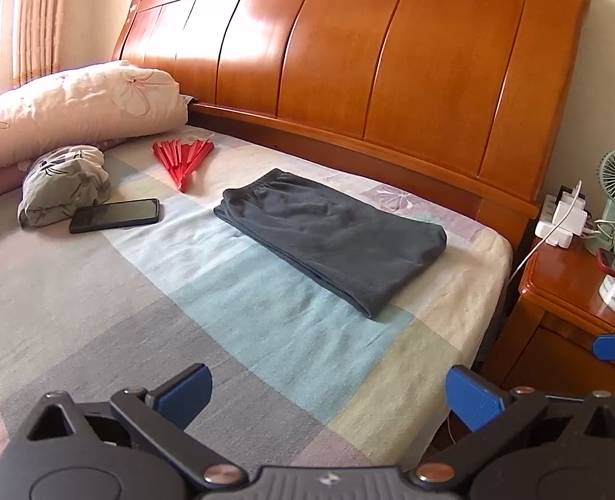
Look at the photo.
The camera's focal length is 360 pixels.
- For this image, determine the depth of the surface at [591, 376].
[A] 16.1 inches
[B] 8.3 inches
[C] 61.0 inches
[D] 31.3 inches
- A
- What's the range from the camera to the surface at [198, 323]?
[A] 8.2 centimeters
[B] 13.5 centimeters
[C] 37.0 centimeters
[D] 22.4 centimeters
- C
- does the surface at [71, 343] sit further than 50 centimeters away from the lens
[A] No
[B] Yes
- A
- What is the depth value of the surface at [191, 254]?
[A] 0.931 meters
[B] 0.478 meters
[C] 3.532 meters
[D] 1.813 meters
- B
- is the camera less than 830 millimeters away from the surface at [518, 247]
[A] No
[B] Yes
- B
